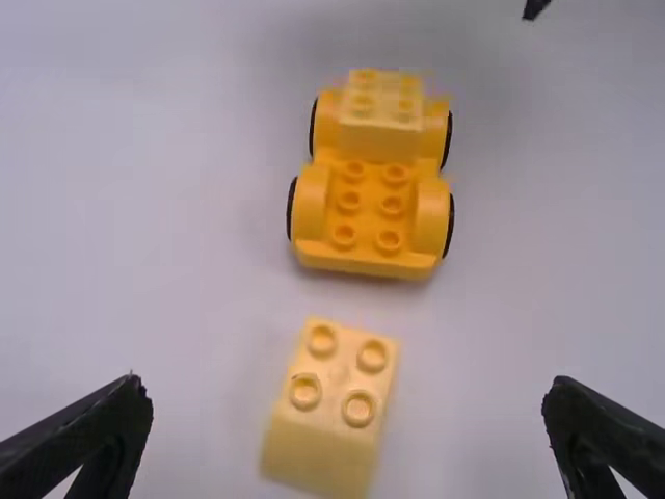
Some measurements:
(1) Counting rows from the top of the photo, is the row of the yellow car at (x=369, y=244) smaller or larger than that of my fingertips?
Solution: smaller
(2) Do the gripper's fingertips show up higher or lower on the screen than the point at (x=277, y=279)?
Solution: lower
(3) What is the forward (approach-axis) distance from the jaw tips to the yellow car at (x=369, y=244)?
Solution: ~6.1 cm
